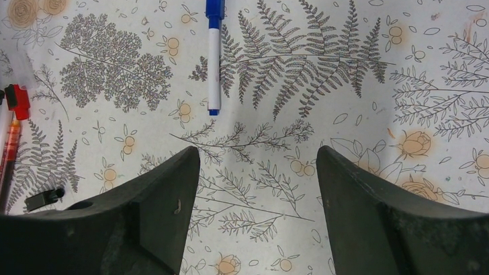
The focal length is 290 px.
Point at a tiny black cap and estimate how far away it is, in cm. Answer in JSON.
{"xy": [43, 198], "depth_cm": 26.4}
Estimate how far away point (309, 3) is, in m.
0.23
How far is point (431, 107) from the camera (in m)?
0.21
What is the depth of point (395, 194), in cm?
8.4
